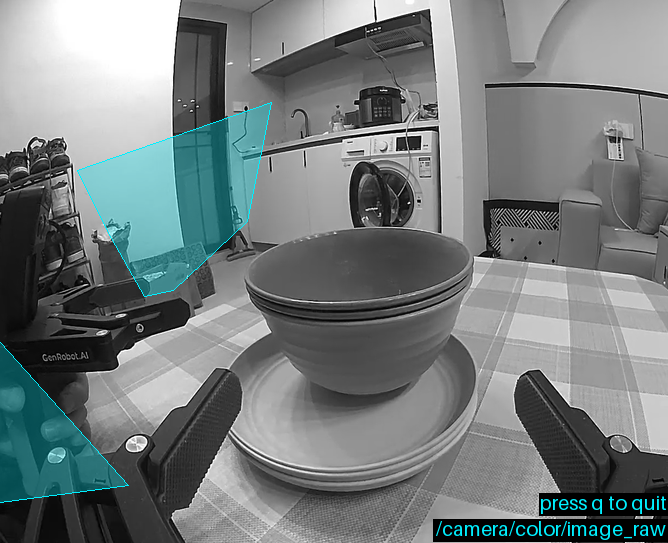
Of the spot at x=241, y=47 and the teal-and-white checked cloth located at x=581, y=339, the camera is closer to the teal-and-white checked cloth located at x=581, y=339.
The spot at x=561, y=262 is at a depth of 1.17 meters.
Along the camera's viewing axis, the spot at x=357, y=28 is 1.88 meters out.
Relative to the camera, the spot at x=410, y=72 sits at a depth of 2.14 meters.
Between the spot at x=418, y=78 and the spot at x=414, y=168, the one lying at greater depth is the spot at x=418, y=78.
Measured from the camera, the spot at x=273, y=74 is 2.81 meters away.
